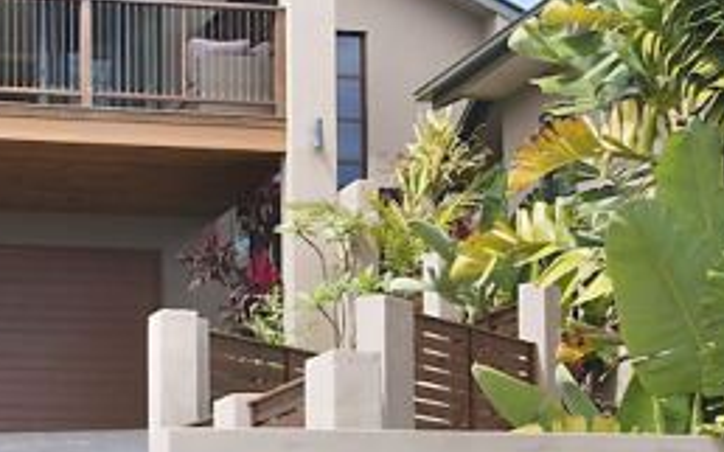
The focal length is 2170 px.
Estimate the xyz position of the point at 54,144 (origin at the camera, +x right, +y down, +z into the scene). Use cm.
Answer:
(-283, -75, 1989)

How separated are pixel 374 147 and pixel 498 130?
1.41 m

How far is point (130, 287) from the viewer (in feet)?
77.5

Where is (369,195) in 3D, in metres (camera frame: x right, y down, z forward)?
(0.06, -0.27, 19.39)

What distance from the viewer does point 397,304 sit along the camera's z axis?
11.2 meters

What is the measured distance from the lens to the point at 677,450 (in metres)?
10.3

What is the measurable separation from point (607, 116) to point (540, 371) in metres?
1.59

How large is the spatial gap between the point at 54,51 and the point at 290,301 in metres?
4.01

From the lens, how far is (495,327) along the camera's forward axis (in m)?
14.3

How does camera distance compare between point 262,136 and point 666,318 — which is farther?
point 262,136

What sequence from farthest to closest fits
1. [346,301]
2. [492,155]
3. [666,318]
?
[492,155], [346,301], [666,318]

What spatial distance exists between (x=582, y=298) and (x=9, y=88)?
8969mm

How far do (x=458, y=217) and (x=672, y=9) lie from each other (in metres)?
8.29

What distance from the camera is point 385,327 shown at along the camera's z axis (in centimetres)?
1113

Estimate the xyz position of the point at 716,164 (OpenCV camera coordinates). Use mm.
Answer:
(1697, -296, 10549)

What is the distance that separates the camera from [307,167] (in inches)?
807

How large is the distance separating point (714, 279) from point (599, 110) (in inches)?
122

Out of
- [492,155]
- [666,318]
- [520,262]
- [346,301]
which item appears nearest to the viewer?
[666,318]

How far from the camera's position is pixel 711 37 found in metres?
11.4

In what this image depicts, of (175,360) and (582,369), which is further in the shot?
(582,369)

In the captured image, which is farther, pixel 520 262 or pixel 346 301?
pixel 346 301

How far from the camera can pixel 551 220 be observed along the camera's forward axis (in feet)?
40.2

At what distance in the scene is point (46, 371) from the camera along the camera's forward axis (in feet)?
75.7
